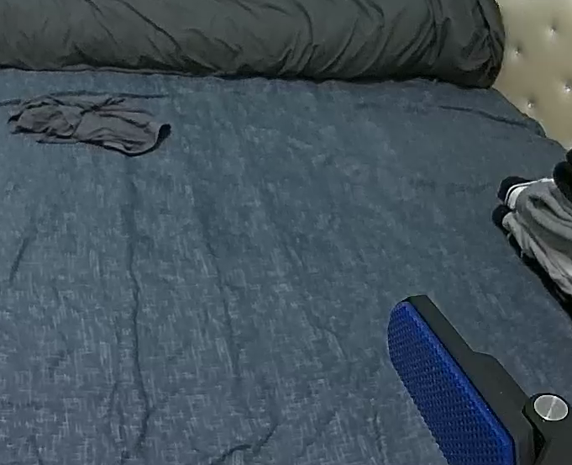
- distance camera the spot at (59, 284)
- Roughly 55.6cm
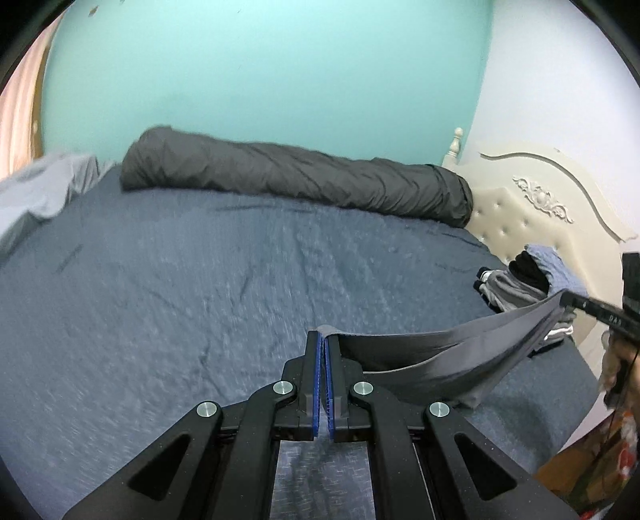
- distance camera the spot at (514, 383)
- Roughly 41.3cm
